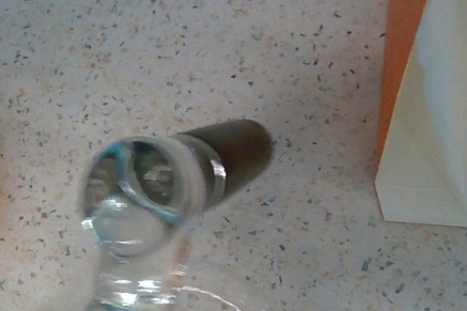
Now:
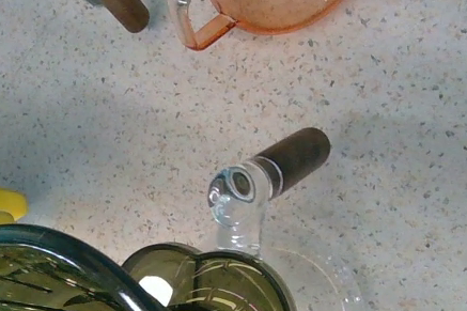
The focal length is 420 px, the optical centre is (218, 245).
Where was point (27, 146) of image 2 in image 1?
out of view
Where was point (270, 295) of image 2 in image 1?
moved
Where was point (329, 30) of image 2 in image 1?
out of view
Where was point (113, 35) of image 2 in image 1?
out of view
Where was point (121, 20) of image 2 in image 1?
out of view
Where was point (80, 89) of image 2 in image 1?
out of view
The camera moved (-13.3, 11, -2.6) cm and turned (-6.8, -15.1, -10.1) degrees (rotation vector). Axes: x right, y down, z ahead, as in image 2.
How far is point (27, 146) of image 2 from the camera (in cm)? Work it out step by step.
Same point in image 1: out of view, so can't triangulate
Estimated depth ≈ 34.5 cm
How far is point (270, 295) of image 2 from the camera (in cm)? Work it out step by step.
Same point in image 1: it moved, so can't triangulate
Estimated depth ≈ 14.1 cm
